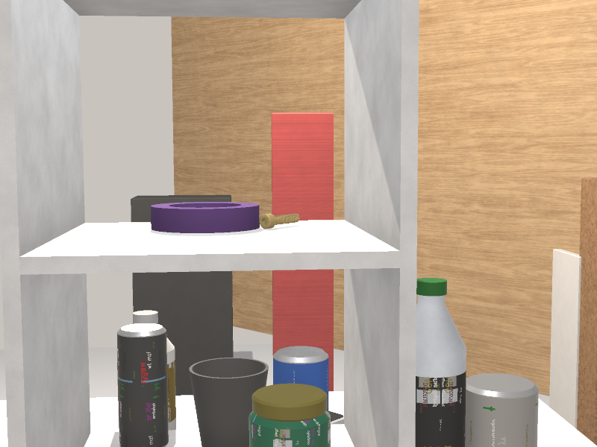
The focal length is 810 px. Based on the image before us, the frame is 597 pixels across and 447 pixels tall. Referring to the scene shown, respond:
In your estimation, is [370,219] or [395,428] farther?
[370,219]

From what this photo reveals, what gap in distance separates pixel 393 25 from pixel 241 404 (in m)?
0.423

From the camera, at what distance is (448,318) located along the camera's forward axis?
0.776 metres

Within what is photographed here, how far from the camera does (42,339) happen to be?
2.296ft

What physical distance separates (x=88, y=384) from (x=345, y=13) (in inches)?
20.10

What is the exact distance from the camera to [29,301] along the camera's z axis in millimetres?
656

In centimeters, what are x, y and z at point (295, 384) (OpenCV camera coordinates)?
(-0.2, 14.6, 74.2)

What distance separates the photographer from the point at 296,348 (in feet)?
2.599

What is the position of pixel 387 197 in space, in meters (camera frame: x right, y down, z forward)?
(0.077, -0.023, 0.699)

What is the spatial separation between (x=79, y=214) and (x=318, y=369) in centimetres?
32.3

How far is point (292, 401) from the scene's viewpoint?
2.266 ft

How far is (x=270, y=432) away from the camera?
2.241 feet

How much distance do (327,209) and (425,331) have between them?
7.323 ft

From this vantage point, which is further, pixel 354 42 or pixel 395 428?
pixel 354 42

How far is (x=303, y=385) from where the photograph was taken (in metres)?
0.737

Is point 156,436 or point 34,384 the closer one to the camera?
point 34,384

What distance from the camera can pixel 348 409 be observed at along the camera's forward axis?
93.4 cm
